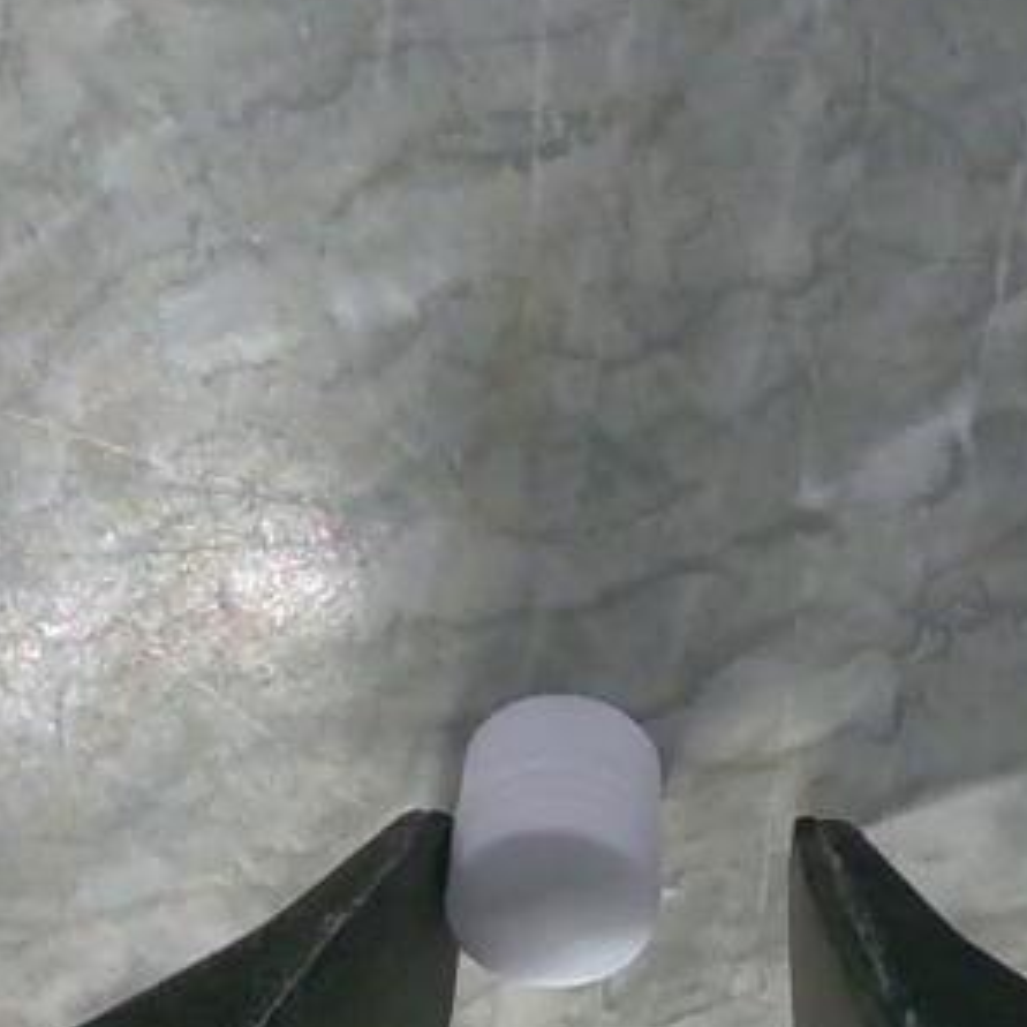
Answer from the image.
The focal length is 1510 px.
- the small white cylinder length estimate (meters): 0.027
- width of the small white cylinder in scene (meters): 0.019
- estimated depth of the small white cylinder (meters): 0.136
